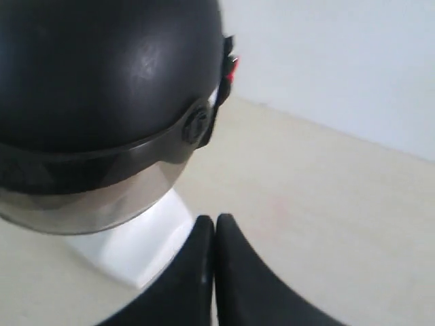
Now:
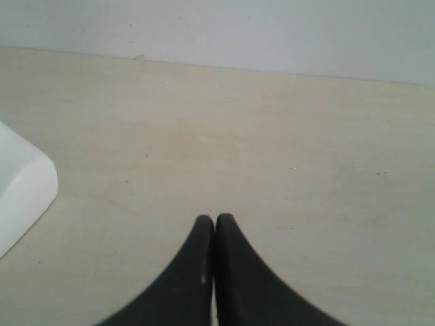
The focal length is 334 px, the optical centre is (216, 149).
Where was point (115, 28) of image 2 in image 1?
[250, 82]
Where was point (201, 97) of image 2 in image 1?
[309, 164]
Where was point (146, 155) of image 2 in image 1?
[255, 216]
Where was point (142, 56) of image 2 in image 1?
[267, 106]
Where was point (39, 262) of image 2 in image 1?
hidden
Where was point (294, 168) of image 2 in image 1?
[375, 264]
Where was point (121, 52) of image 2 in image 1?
[250, 100]
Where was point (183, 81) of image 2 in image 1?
[297, 141]
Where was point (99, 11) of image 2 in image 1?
[242, 68]
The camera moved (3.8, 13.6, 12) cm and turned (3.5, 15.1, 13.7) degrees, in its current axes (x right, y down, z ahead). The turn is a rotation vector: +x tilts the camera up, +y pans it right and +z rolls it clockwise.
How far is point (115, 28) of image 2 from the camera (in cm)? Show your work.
Same point in image 1: (250, 82)
Lens distortion: small
Without the rotation = (250, 82) rotated by (-3.5, -15.1, -13.7) degrees = (148, 107)
Disparity in y = 107 − 28 = 79 px
Pixels from centre = 107 − 149 = -42 px
Depth = (focal length × move down − pixels from centre × move ahead) / disparity = (334 × 13.6 − (-42) × 12) / 79 = (4542.4 − (-504)) / 79 = 5046.4 / 79 = 63.9 cm
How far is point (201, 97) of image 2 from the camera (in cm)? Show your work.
Same point in image 1: (309, 164)
Lens distortion: small
Without the rotation = (309, 164) rotated by (-3.5, -15.1, -13.7) degrees = (223, 172)
Disparity in y = 172 − 97 = 75 px
Pixels from centre = 172 − 149 = 23 px
Depth = (focal length × move down − pixels from centre × move ahead) / disparity = (334 × 13.6 − 23 × 12) / 75 = (4542.4 − 276) / 75 = 4266.4 / 75 = 56.9 cm
